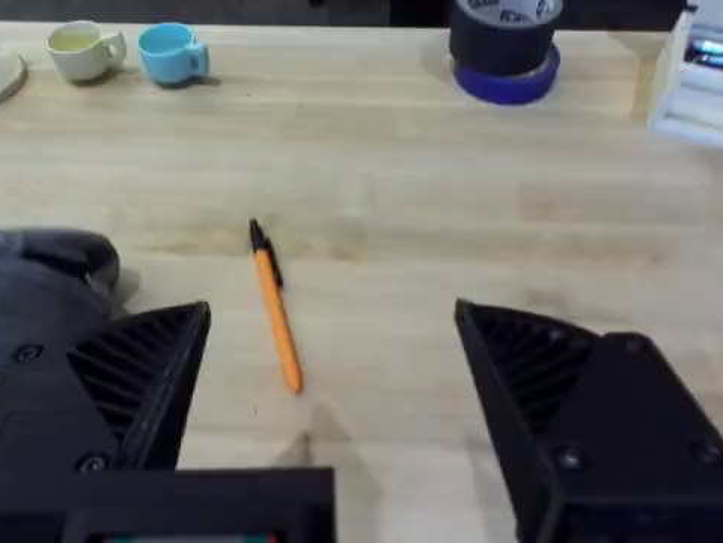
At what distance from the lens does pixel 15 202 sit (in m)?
0.44

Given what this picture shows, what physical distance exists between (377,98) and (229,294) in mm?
250

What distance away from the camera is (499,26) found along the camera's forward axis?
47.4 centimetres

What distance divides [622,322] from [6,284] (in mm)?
402

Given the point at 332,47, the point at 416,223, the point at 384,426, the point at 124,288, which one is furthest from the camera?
the point at 332,47

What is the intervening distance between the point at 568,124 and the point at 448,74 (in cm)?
12.6

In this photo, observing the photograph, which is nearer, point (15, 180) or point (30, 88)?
point (15, 180)

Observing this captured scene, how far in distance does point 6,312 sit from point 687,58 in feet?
1.94

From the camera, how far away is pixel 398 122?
51.0 centimetres

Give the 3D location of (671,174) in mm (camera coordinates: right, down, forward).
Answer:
(261, -83, 482)

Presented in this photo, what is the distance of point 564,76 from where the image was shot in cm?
55.5

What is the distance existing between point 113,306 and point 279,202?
5.97 inches

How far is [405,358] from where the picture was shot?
377mm

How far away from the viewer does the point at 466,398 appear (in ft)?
1.19

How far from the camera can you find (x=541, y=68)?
0.52 metres

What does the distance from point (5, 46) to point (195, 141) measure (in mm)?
274

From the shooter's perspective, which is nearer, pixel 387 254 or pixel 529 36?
pixel 387 254

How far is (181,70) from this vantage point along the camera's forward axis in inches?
20.25

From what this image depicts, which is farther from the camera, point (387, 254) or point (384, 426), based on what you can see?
point (387, 254)

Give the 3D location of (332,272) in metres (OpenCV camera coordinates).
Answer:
(-0.023, 0.001, 0.415)

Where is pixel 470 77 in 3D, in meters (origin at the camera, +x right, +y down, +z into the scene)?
(0.102, -0.182, 0.522)

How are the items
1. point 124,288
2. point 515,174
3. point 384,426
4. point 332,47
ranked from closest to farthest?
point 384,426, point 124,288, point 515,174, point 332,47

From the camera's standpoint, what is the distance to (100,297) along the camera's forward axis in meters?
0.35
